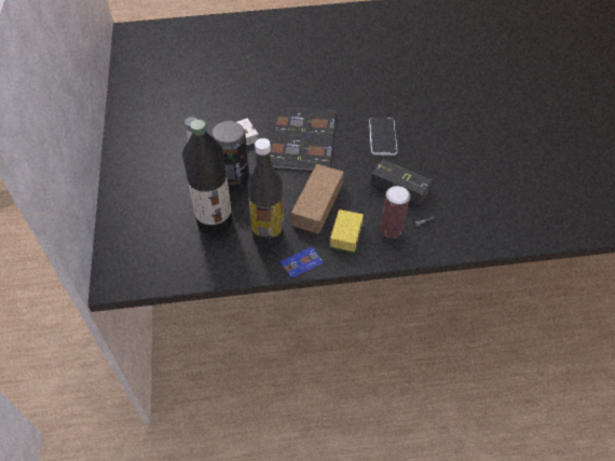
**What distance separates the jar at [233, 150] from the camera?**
1.42 meters

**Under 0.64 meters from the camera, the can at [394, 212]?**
no

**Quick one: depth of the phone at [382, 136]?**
1.62 meters

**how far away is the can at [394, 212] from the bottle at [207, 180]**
0.42 meters

